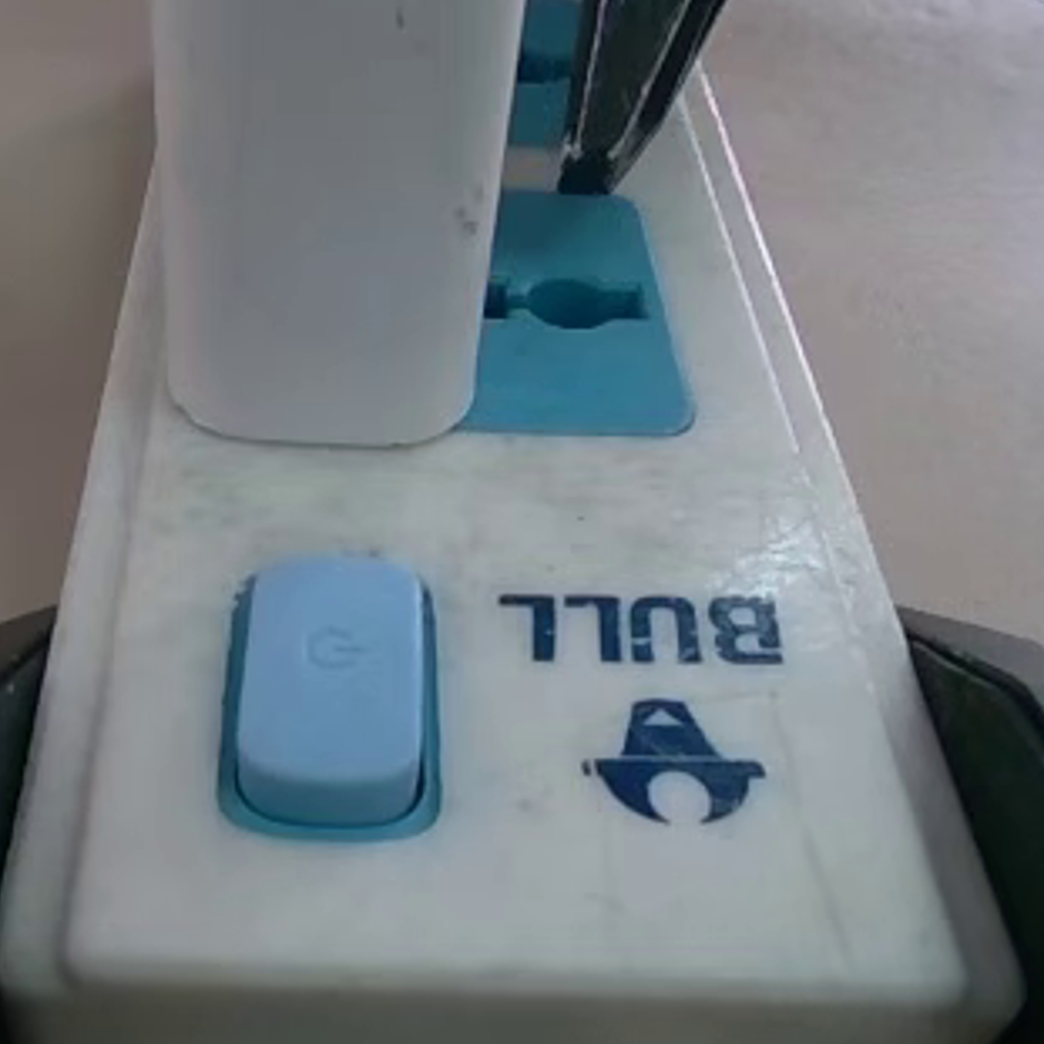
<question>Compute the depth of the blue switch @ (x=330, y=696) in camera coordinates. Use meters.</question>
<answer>0.078 meters</answer>
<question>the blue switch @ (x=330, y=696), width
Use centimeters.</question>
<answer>1.3 centimeters</answer>
